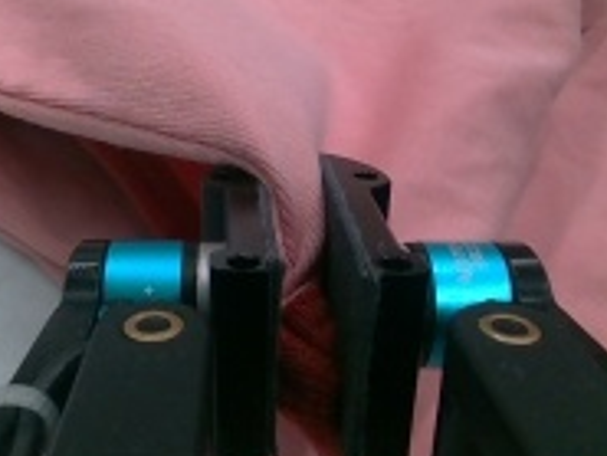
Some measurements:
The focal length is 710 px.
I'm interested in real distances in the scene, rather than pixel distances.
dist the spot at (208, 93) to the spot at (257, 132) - 1.0 cm
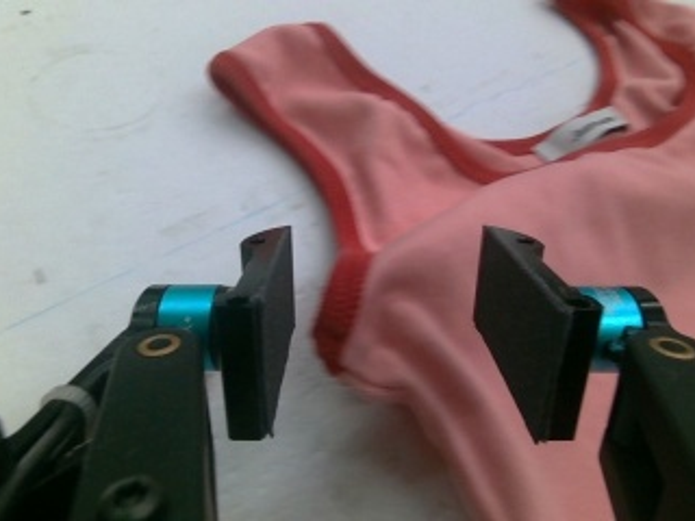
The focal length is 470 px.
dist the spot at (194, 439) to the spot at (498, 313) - 6.6 cm
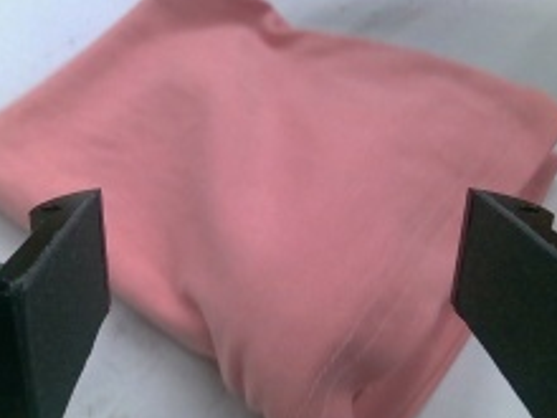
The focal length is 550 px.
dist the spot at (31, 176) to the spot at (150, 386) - 9.1 cm
